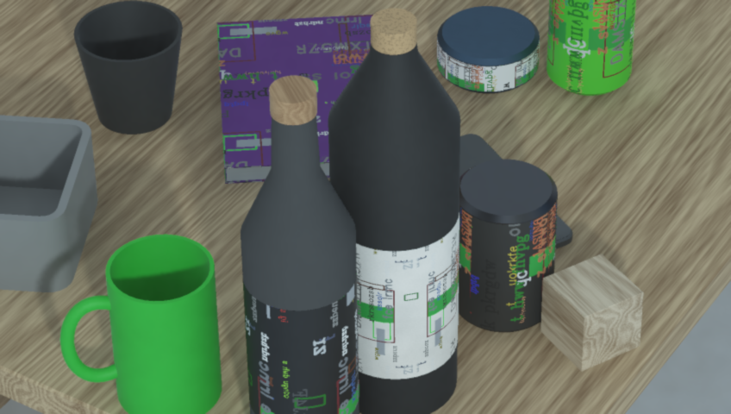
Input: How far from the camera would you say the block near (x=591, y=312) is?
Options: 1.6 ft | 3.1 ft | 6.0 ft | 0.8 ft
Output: 6.0 ft
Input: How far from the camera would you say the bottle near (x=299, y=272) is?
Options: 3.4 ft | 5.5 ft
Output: 5.5 ft
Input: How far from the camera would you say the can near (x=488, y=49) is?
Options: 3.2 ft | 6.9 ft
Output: 6.9 ft
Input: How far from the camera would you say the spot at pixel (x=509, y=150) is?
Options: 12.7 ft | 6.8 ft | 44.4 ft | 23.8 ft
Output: 6.8 ft
